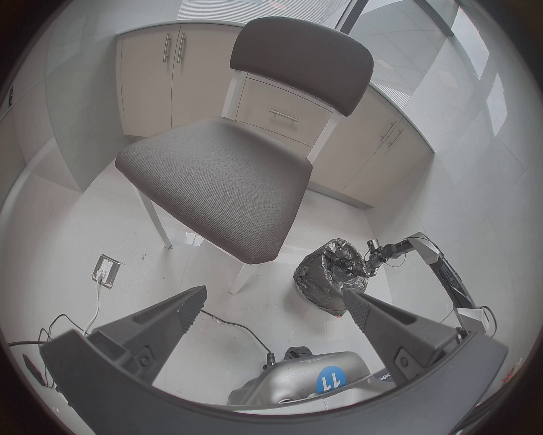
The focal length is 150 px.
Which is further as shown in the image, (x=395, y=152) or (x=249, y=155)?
(x=395, y=152)

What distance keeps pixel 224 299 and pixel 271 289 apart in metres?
0.202

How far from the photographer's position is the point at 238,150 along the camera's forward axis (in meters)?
0.308

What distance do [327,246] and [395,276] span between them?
2.668 feet

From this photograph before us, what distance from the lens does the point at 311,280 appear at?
1.536 ft

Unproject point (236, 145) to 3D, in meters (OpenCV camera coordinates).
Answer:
(-0.081, -0.169, 0.318)

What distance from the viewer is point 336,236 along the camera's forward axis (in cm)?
92.9

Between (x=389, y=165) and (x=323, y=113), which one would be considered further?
(x=389, y=165)

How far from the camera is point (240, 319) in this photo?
1.585 ft

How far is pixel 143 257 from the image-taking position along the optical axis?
471 millimetres

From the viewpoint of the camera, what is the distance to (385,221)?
100.5 cm

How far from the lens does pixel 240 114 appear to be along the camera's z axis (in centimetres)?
64.5

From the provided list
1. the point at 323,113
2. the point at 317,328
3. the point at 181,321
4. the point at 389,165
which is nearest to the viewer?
the point at 181,321

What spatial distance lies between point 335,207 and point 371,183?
33.2cm

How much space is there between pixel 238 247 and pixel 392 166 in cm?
114.0

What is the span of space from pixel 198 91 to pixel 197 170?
2.155 feet

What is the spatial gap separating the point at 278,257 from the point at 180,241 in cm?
46.3

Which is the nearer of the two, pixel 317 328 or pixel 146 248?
pixel 146 248

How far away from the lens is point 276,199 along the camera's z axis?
25.7 cm

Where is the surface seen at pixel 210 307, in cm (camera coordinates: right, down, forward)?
(-22.9, 33.6, 47.6)

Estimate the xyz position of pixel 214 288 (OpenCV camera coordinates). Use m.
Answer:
(-0.224, 0.277, 0.519)

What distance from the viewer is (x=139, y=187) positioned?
0.584 ft

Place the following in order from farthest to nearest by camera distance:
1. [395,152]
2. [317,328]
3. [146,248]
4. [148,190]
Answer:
1. [395,152]
2. [317,328]
3. [146,248]
4. [148,190]
